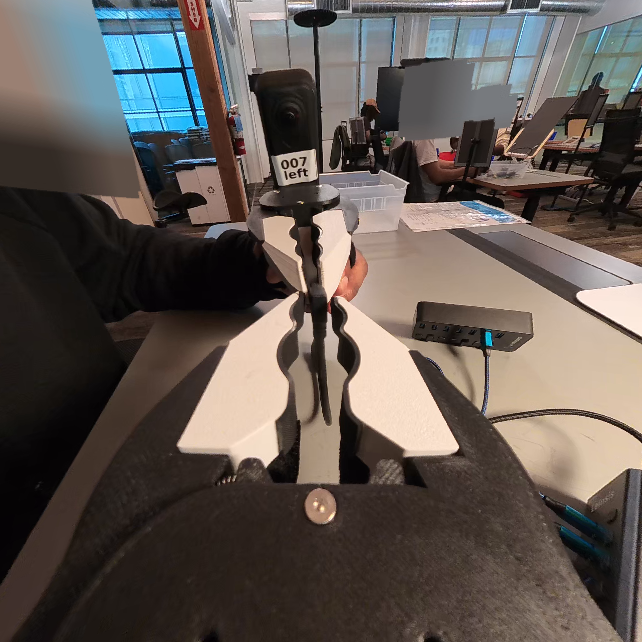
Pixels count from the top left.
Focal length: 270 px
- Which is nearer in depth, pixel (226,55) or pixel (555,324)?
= pixel (555,324)
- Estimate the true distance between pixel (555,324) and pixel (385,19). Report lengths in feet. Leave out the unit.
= 23.6
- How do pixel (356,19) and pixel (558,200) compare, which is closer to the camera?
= pixel (558,200)
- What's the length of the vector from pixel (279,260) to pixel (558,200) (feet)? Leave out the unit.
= 17.7
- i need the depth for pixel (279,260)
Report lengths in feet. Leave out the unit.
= 0.6
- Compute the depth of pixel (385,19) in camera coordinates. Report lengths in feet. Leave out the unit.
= 16.1
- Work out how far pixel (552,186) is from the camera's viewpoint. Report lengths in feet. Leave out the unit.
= 6.5
